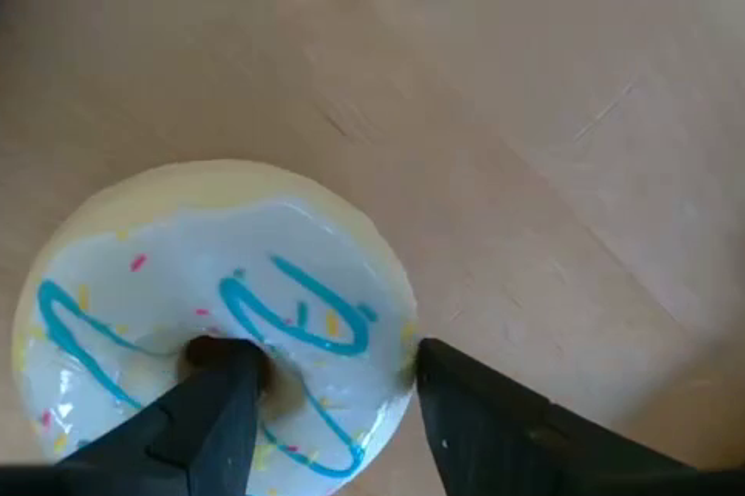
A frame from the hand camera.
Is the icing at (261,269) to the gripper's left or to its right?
left
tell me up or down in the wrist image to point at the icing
up
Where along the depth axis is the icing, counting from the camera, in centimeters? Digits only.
9.2
